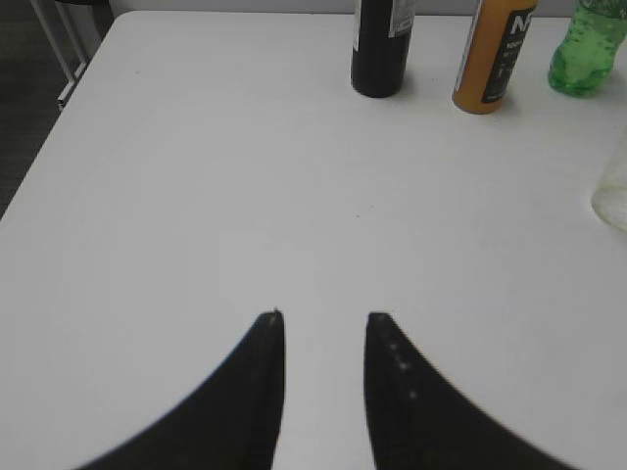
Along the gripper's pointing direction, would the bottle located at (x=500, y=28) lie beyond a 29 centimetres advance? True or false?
true
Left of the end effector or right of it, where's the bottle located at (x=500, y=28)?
right
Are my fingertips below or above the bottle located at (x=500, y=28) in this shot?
below
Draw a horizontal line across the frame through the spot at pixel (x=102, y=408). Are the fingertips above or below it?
above
